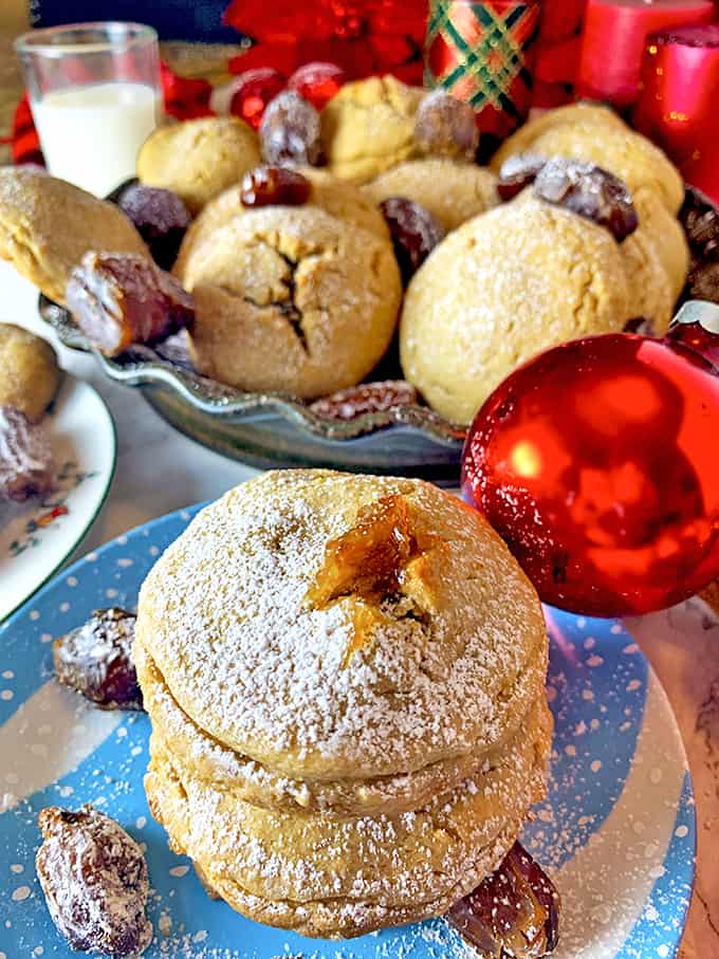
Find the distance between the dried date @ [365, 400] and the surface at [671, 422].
10.7 cm

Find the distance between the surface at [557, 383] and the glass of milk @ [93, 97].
34.9 cm

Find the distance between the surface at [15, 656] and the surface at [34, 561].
3.9 cm

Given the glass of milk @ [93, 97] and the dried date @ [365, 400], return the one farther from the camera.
the glass of milk

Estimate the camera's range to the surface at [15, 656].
35.6 cm

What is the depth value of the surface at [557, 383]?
33.5 cm

